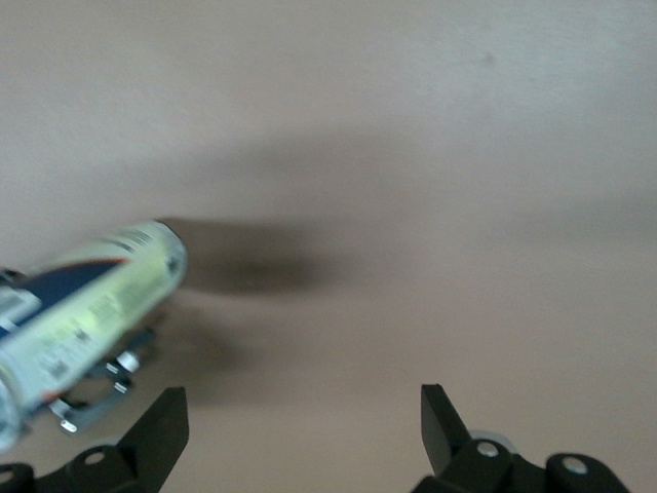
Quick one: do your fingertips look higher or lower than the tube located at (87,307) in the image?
lower
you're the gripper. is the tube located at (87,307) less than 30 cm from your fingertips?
yes
